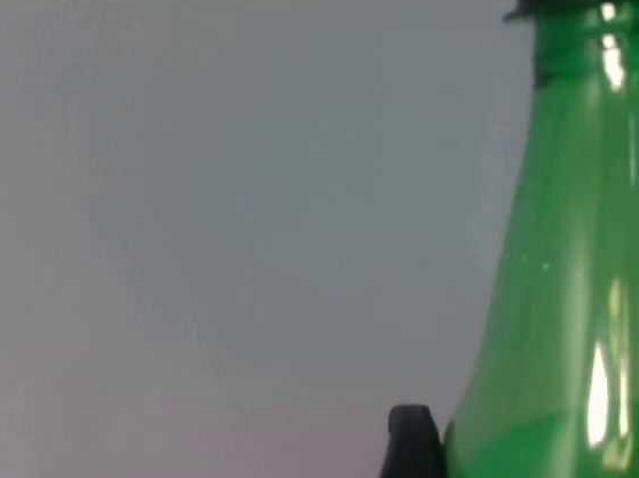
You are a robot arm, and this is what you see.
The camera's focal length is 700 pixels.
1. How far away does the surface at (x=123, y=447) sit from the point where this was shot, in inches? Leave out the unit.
13.7
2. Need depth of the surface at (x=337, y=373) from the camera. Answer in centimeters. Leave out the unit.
36.5
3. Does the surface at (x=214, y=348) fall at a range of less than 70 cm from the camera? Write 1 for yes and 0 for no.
1
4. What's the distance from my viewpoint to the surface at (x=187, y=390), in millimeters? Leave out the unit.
342
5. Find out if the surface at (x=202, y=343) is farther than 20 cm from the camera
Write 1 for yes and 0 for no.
1
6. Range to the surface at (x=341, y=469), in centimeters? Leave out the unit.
40.0
